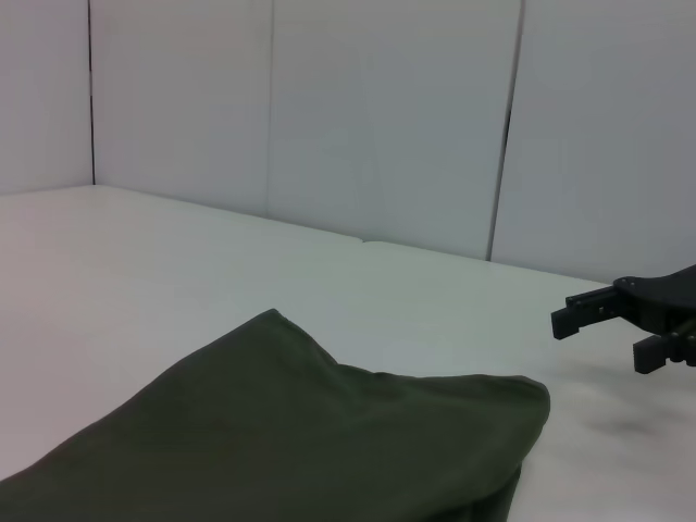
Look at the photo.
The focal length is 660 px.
Prompt: Which is further into the scene, the point at [28, 247] or the point at [363, 186]?
Response: point at [363, 186]

Prompt: Which is further into the scene, the point at [420, 459] or the point at [504, 69]?
Response: point at [504, 69]

Prompt: Which is further into the scene, the point at [506, 467] or the point at [642, 240]?
Response: point at [642, 240]

